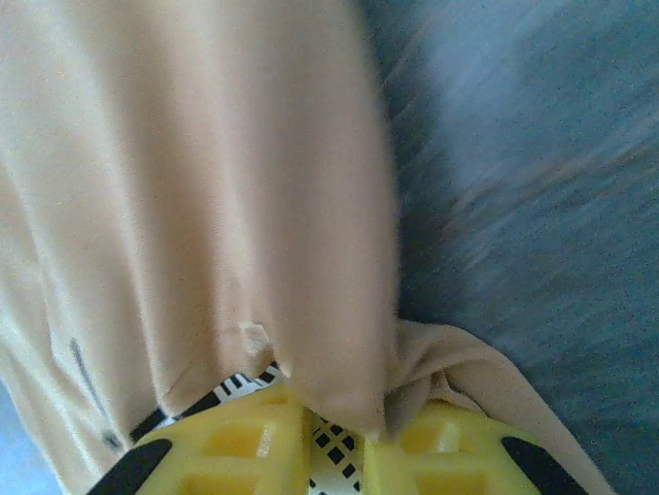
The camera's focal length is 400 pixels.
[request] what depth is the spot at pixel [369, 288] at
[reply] Somewhere near 7.3 centimetres.
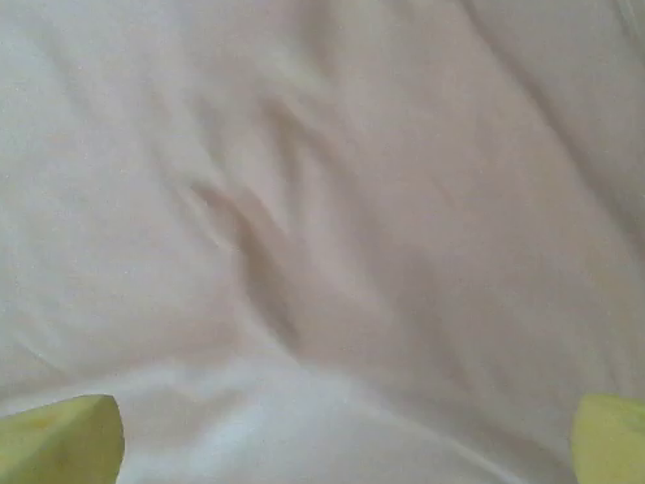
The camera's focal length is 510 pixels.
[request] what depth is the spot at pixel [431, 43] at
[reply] Somewhere near 18.2 centimetres.
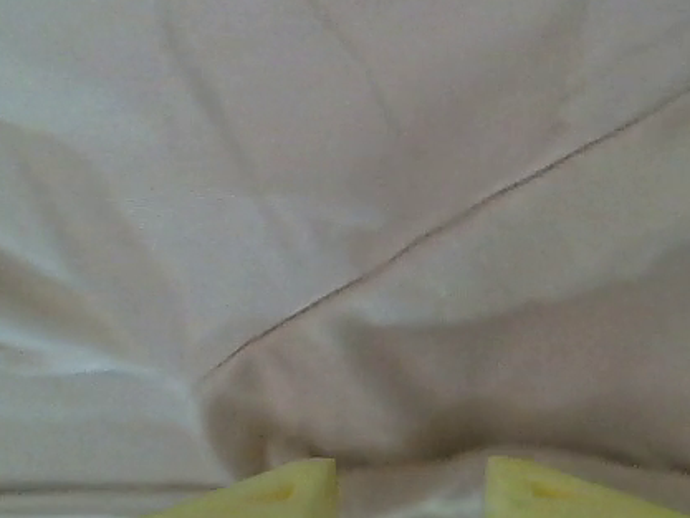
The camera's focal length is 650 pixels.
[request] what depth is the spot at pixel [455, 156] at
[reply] Somewhere near 13.2 centimetres.
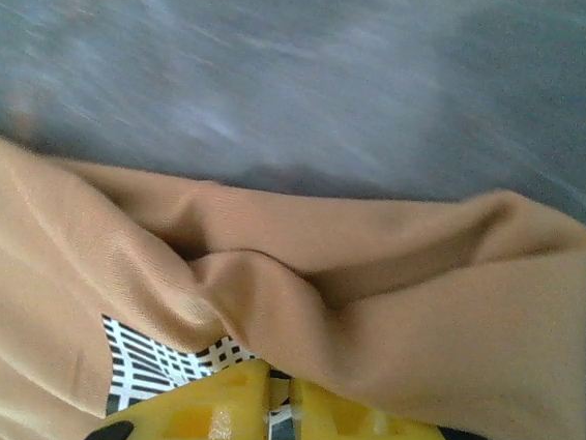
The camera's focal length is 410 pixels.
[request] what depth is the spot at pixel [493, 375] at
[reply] Somewhere near 6.8 centimetres.
